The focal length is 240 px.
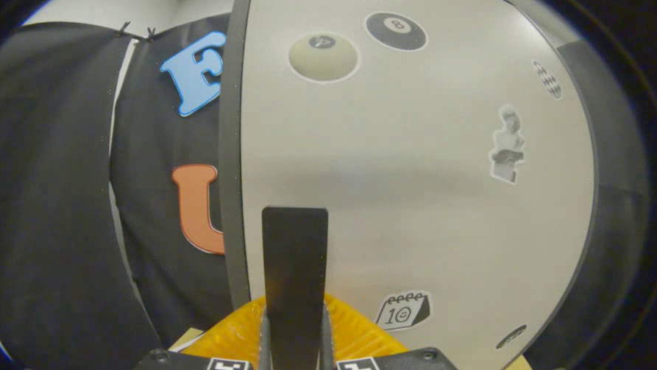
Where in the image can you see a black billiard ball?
[396, 31]

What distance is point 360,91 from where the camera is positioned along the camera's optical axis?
146 mm

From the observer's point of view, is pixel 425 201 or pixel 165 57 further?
pixel 165 57

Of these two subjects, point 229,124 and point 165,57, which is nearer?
point 229,124

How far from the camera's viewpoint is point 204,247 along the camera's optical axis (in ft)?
1.987

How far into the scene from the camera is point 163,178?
0.608 m

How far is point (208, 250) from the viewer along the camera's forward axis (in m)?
0.606

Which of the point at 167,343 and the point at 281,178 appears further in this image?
the point at 167,343

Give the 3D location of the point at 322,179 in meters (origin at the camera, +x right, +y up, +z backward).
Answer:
(-0.004, 0.004, -0.147)

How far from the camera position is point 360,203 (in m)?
0.147

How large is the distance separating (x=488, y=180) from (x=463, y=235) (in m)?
0.050

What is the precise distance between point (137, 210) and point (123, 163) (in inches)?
8.03

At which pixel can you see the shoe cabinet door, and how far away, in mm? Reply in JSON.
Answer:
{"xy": [401, 186], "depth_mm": 147}

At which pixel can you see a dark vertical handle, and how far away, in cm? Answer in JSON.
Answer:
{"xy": [294, 282], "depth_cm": 10.3}

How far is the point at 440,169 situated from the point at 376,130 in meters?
0.052

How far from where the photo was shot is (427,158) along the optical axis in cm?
14.6

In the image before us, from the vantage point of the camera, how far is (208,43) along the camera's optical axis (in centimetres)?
62.3

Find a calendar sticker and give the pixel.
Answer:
(403, 309)

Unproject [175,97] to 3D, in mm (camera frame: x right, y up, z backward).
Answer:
(-488, 352, -617)

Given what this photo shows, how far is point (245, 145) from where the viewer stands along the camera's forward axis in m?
0.145

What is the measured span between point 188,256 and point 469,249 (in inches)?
28.69

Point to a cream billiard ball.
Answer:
(324, 57)
